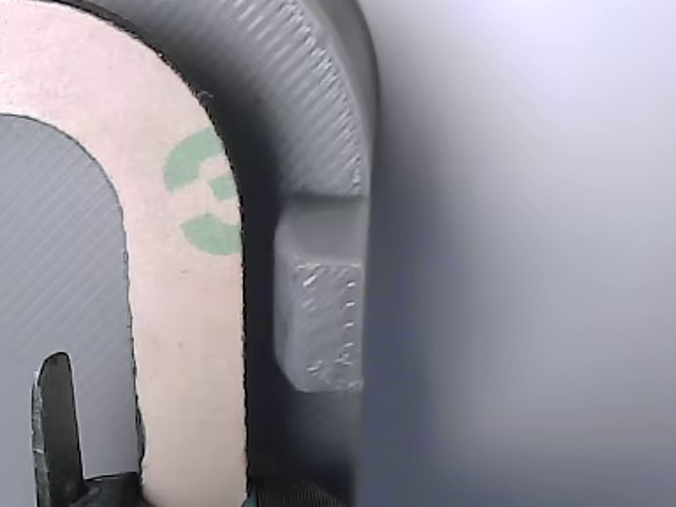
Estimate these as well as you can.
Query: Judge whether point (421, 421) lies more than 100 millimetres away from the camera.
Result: yes
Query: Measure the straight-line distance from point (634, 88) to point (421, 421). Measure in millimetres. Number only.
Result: 61
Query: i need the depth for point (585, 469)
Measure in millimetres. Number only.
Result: 190
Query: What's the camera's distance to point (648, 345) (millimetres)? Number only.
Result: 183
